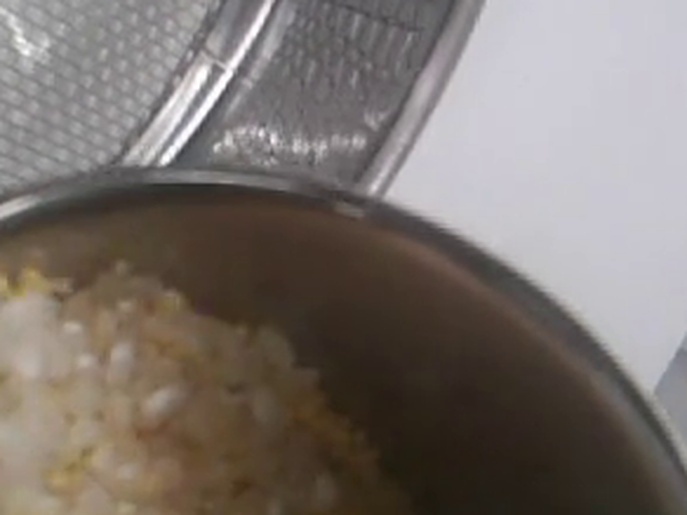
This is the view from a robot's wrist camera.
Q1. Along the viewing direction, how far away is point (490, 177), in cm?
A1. About 33.9 cm.

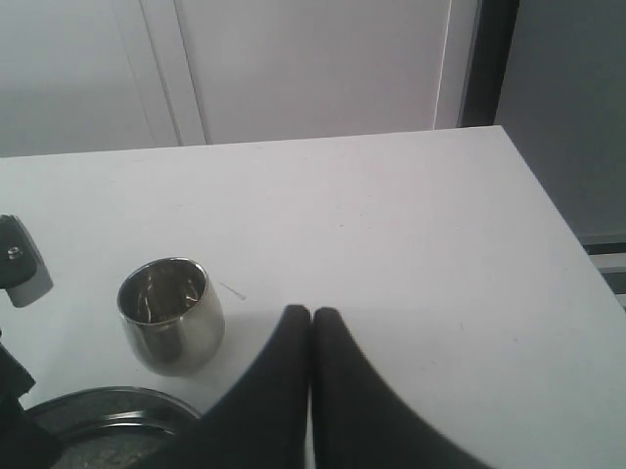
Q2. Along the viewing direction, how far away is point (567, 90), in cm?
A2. About 99.0 cm.

